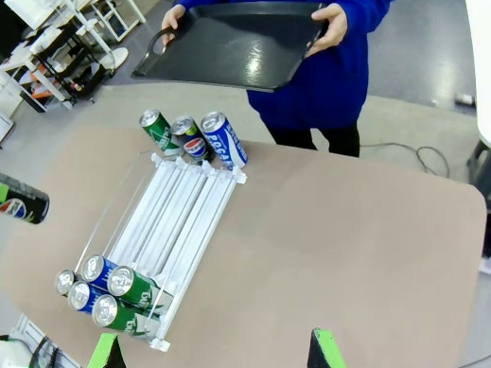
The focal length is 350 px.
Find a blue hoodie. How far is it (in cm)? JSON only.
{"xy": [324, 95], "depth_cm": 78.8}
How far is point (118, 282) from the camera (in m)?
0.527
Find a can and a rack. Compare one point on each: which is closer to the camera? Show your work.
Can: at (216, 127), depth ≈ 61.5 cm
Rack: at (161, 219), depth ≈ 73.0 cm
Compare the depths: 61.5 < 73.0
Answer: can
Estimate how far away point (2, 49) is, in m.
3.056
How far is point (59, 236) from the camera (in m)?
0.860
